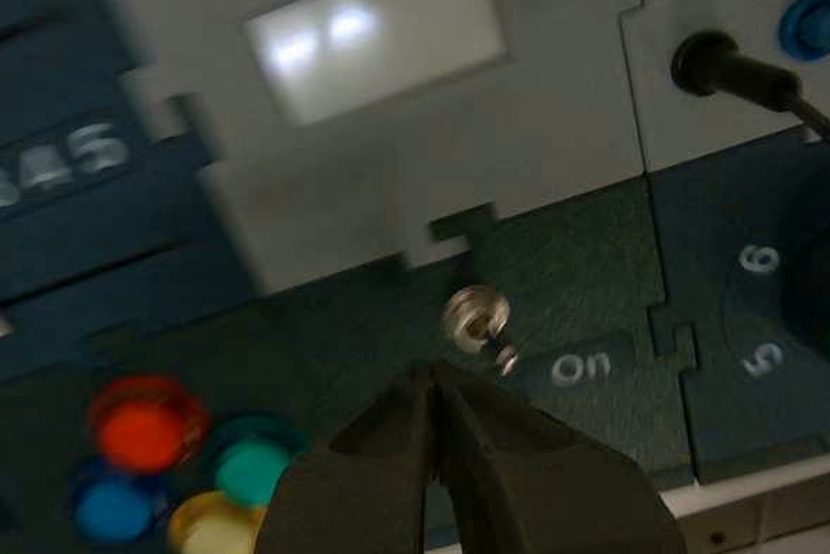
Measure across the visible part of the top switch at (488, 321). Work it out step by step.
True size ≈ 1.8 cm
Opposite edges: (470, 352), (504, 296)
Size in pixels = √((504 − 470)² + (352 − 296)²) = 66 px
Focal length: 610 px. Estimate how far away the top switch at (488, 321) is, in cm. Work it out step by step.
Distance = focal length × true size / size in pixels = 610 × 1.8 / 66 = 16.6 cm
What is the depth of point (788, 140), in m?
0.142
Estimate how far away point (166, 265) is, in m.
0.156
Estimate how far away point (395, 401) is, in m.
0.112
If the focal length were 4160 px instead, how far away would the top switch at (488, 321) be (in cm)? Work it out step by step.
Distance = focal length × true size / size in pixels = 4160 × 1.8 / 66 = 113.5 cm
